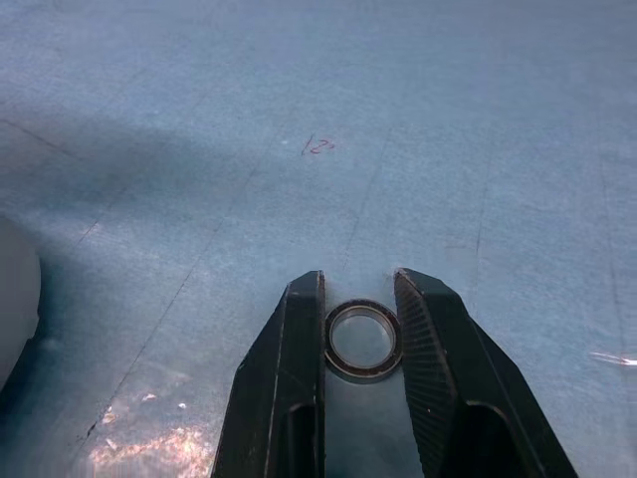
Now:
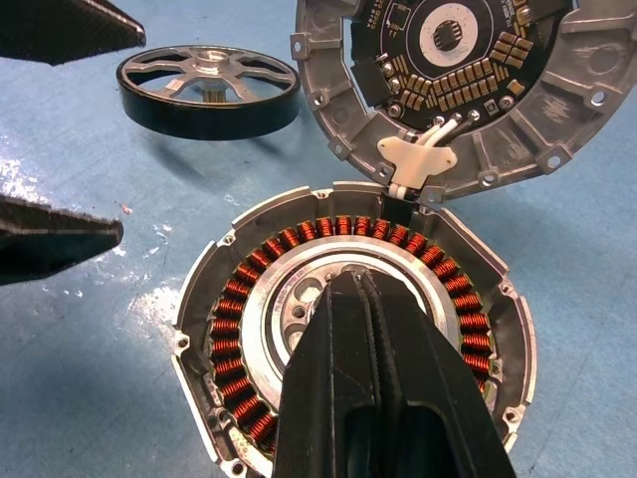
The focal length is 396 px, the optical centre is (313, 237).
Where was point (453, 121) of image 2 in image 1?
out of view
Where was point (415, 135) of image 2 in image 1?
out of view
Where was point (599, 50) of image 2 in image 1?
out of view
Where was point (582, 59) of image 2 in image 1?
out of view
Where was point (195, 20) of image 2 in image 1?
out of view
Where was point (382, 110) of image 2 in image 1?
out of view
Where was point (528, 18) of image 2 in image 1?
out of view
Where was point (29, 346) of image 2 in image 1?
out of view
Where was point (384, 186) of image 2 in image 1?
out of view
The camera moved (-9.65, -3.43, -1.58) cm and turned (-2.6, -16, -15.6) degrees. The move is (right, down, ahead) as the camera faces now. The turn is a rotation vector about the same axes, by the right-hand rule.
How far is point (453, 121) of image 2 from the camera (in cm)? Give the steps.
Same point in image 1: out of view, so can't triangulate
Depth: about 11.6 cm
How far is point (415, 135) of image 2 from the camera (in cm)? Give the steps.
Same point in image 1: out of view, so can't triangulate
Depth: about 12.2 cm
